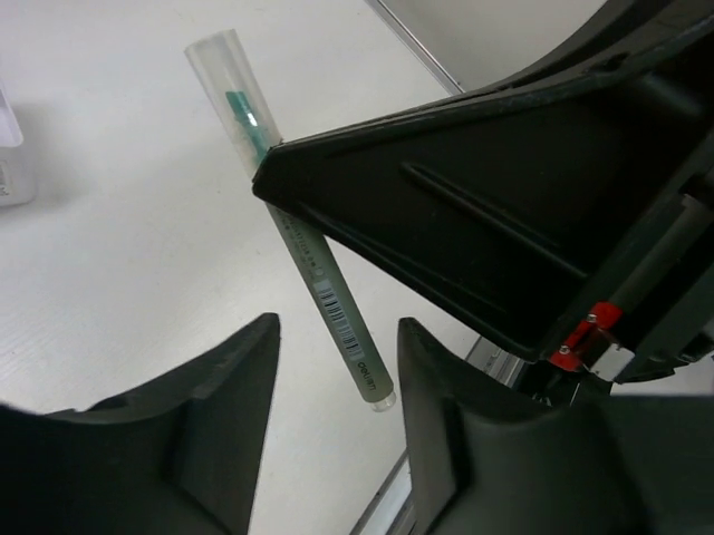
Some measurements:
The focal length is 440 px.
the depth at the point at (269, 88)? -> ~479 millimeters
Depth check: which is nearer the camera, the point at (336, 426) or the point at (441, 386)? -> the point at (441, 386)
how far the point at (611, 444) from the point at (441, 386) -> ~53 millimeters
I need the actual distance from the point at (711, 323) to the point at (336, 426), not the on-screen one. -> ~309 millimeters
is the point at (711, 323) more distant from the lens than the point at (611, 444) -> yes
